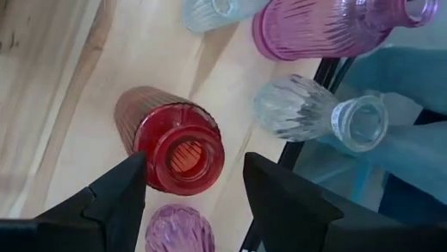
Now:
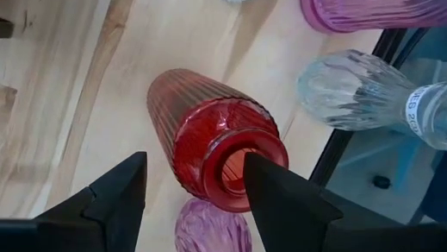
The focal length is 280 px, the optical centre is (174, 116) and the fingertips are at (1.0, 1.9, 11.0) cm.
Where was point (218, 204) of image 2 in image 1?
[173, 191]
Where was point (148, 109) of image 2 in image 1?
[115, 119]
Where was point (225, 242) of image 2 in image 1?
[191, 243]
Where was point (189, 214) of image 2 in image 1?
[158, 219]
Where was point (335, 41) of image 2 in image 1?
[282, 68]
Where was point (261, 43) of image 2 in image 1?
[221, 68]
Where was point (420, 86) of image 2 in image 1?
[341, 102]
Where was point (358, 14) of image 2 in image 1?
[296, 45]
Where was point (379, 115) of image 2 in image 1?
[315, 126]
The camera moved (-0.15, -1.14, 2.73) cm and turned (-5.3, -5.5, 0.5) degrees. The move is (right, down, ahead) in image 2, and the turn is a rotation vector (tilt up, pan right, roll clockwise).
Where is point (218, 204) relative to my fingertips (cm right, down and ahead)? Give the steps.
Same point in image 1: (173, 191)
Lens distortion: small
Corrected for the turn = (173, 191) rotated by (5.3, 5.5, -0.5) degrees = (200, 164)
Disparity in y = 164 - 204 = -40 px
Pixels from centre = 164 - 116 = 48 px
Depth = (focal length * move down - pixels from centre * move ahead) / disparity = (280 * (-1.14) - 48 * 2.73) / (-40) = (-319.2 - 131.04) / (-40) = -450.24 / (-40) = 11.3 cm
Right of the camera = (x - centre x) * depth / focal length = (218 - 174) * 11.3 / 280 = 1.8 cm
Down from the camera = (y - centre y) * depth / focal length = (204 - 116) * 11.3 / 280 = 3.6 cm
Offset = (right, down, depth) - fingertips = (1.8, 3.6, 11.3) - (1.0, 1.9, 11.0) = (0.8, 1.7, 0.3) cm
If I closed now, would that point be between the fingertips? maybe
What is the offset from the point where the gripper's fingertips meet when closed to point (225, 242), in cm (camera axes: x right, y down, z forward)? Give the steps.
Same point in image 1: (191, 243)
Lens distortion: small
Corrected for the turn = (191, 243) rotated by (5.3, 5.5, -0.5) degrees = (218, 214)
Disparity in y = 214 - 242 = -28 px
Pixels from centre = 214 - 116 = 98 px
Depth = (focal length * move down - pixels from centre * move ahead) / disparity = (280 * (-1.14) - 98 * 2.73) / (-28) = (-319.2 - 267.54) / (-28) = -586.74 / (-28) = 21.0 cm
Right of the camera = (x - centre x) * depth / focal length = (225 - 174) * 21.0 / 280 = 3.8 cm
Down from the camera = (y - centre y) * depth / focal length = (242 - 116) * 21.0 / 280 = 9.4 cm
Offset = (right, down, depth) - fingertips = (3.8, 9.4, 21.0) - (1.0, 1.9, 11.0) = (2.8, 7.5, 10.0) cm
If I closed now, would that point be between the fingertips? no
